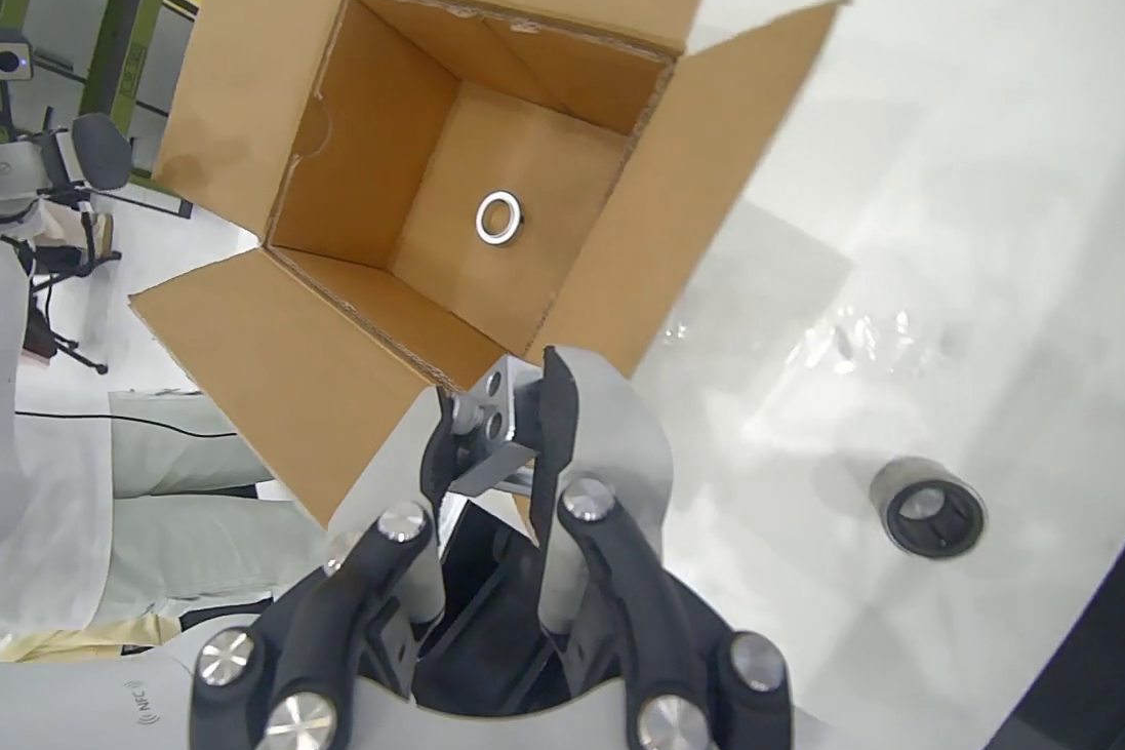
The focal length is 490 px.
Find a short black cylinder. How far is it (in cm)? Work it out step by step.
Location: (929, 516)
Endpoints: (897, 545), (953, 475)
Size in the image = sqrt((953 - 897)^2 + (545 - 475)^2) = 90 px
Real size ≈ 5.2 cm
Distance from the camera = focal length * real size / size in the image = 490 * 5.2 / 90 = 28.3 cm
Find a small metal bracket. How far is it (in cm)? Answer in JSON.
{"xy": [494, 392], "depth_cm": 12.3}
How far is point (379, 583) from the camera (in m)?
0.08
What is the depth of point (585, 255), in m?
0.28
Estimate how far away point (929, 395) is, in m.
0.32
